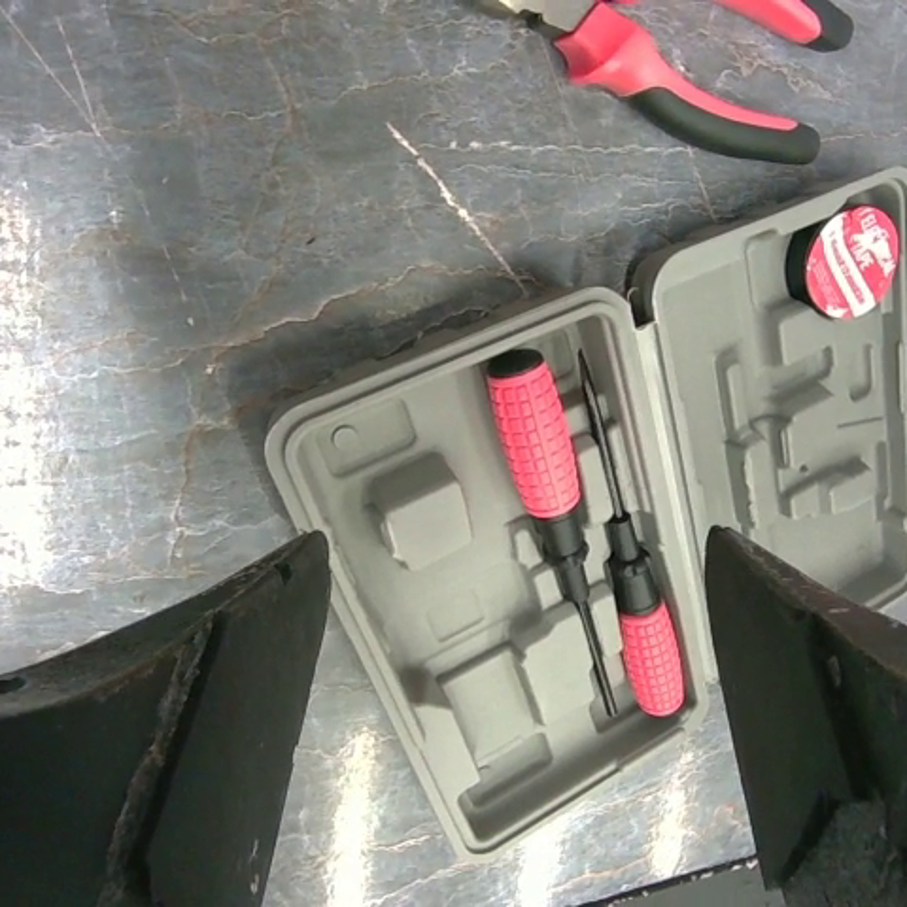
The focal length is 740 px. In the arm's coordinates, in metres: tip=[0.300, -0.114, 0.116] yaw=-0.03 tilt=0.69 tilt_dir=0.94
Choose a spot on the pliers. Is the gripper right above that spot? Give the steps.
Pliers: pixel (609, 48)
Spot straight below the gripper: (382, 428)
Gap right in the picture ≈ 0.068 m
Gap up in the picture ≈ 0.111 m
Picture right, in the arm's axes = (cos(yaw), sin(yaw)) = (cos(-0.03), sin(-0.03)) = (1.000, -0.030)
Picture up, in the arm's axes = (-sin(yaw), cos(yaw)) = (0.030, 1.000)
Move = gap right × picture right + gap up × picture up = 0.068 × (1.000, -0.030) + 0.111 × (0.030, 1.000) = (0.071, 0.109) m
Goal = tip + move = (0.300, -0.114) + (0.071, 0.109) = (0.371, -0.005) m
Distance to move = √(0.071² + 0.109²) = 0.130 m
Lined up (within 0.02 m)? 0.130 ≥ 0.02, so no
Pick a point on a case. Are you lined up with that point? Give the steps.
Case: pixel (771, 420)
Spot straight below the gripper: (382, 428)
Gap right in the picture ≈ 0.154 m
Gap up in the picture ≈ -0.013 m
Picture right, in the arm's axes = (cos(yaw), sin(yaw)) = (cos(-0.03), sin(-0.03)) = (1.000, -0.030)
Picture up, in the arm's axes = (-sin(yaw), cos(yaw)) = (0.030, 1.000)
Move = gap right × picture right + gap up × picture up = 0.154 × (1.000, -0.030) + (-0.013) × (0.030, 1.000) = (0.154, -0.018) m
Goal = tip + move = (0.300, -0.114) + (0.154, -0.018) = (0.454, -0.132) m
Distance to move = √(0.154² + (-0.018)²) = 0.155 m
Lined up (within 0.02 m)? 0.155 ≥ 0.02, so no
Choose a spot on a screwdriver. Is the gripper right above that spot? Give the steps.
Screwdriver: pixel (647, 624)
Spot straight below the gripper: (382, 428)
Gap right in the picture ≈ 0.094 m
Gap up in the picture ≈ -0.086 m
Picture right, in the arm's axes = (cos(yaw), sin(yaw)) = (cos(-0.03), sin(-0.03)) = (1.000, -0.030)
Picture up, in the arm's axes = (-sin(yaw), cos(yaw)) = (0.030, 1.000)
Move = gap right × picture right + gap up × picture up = 0.094 × (1.000, -0.030) + (-0.086) × (0.030, 1.000) = (0.091, -0.089) m
Goal = tip + move = (0.300, -0.114) + (0.091, -0.089) = (0.391, -0.203) m
Distance to move = √(0.091² + (-0.089)²) = 0.127 m
Lined up (within 0.02 m)? 0.127 ≥ 0.02, so no
